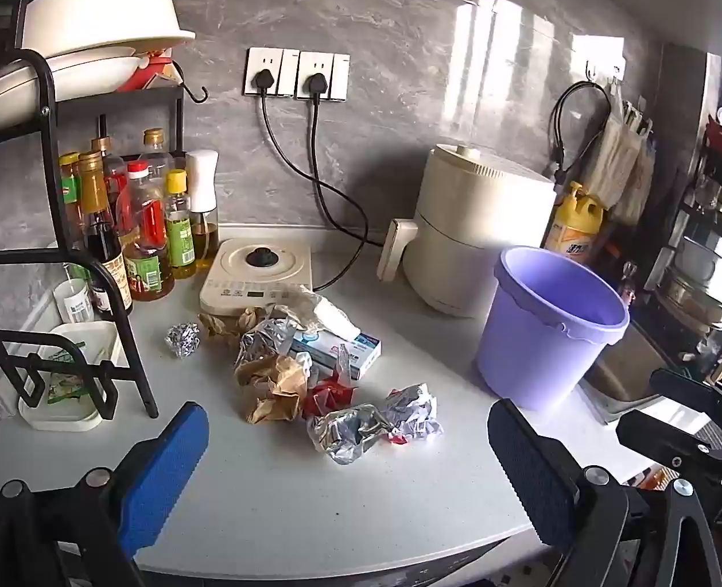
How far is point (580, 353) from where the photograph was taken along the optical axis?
0.345 m

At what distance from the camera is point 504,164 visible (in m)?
0.531

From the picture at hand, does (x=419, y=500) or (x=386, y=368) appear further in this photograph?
(x=386, y=368)

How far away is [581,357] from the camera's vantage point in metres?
0.352

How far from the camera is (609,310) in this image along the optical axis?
1.336 feet

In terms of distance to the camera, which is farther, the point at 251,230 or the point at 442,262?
the point at 251,230

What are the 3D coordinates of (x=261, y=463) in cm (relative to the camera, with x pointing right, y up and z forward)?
(-9.9, -17.0, 31.6)

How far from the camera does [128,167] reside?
1.311ft

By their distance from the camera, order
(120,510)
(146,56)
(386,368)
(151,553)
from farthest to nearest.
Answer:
(386,368), (146,56), (151,553), (120,510)

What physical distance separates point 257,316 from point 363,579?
1.181ft

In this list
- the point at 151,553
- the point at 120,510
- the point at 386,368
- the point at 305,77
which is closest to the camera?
the point at 120,510

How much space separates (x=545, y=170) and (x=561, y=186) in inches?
2.44

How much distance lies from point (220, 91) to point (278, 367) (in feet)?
1.580

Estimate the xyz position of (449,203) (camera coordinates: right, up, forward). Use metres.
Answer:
(0.134, 0.136, 0.510)

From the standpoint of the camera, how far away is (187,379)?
1.267ft

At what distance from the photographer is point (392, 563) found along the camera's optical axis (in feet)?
0.817

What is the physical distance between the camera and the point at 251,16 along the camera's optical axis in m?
0.441

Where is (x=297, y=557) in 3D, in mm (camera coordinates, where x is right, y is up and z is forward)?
(-53, -228, 240)

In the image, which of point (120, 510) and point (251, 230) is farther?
point (251, 230)

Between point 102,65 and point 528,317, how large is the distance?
1.582 feet

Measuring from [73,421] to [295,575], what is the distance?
0.281 metres

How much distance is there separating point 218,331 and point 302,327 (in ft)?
0.360

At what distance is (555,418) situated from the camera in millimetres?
418
